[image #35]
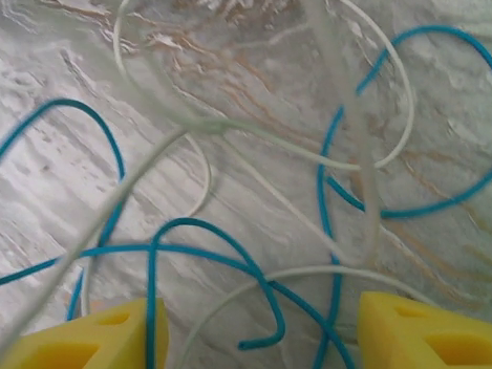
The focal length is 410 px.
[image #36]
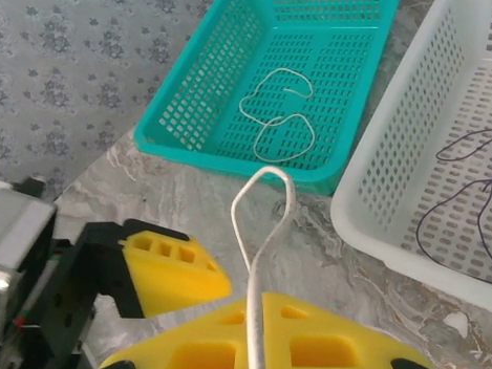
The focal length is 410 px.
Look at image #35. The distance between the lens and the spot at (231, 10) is 14 centimeters.
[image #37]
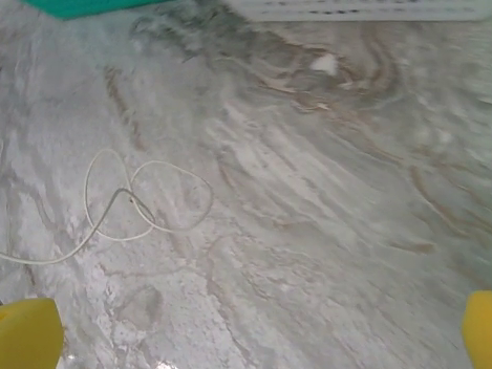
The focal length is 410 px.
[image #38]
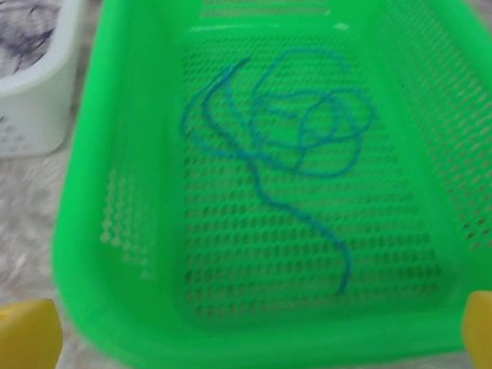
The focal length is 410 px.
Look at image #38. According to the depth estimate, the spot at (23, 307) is 9 centimeters from the camera.
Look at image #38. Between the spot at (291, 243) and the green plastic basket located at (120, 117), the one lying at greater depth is the spot at (291, 243).
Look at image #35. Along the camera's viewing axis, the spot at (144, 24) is 15 centimeters out.
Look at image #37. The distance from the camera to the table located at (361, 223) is 25 centimeters.
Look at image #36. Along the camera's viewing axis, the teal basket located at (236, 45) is 61 centimeters out.
